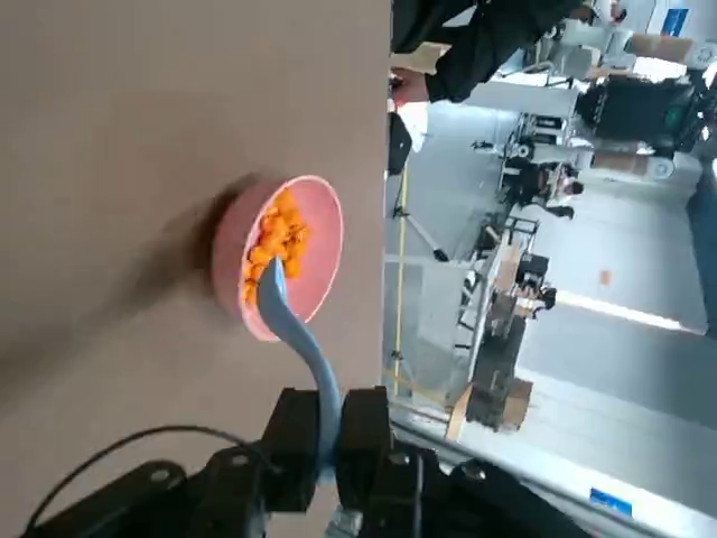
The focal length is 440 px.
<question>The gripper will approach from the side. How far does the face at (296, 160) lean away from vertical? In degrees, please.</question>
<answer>around 90°</answer>
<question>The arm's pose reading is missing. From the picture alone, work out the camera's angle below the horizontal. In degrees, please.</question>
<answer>around 22°</answer>
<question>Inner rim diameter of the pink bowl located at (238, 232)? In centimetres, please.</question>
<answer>around 13.2 cm</answer>
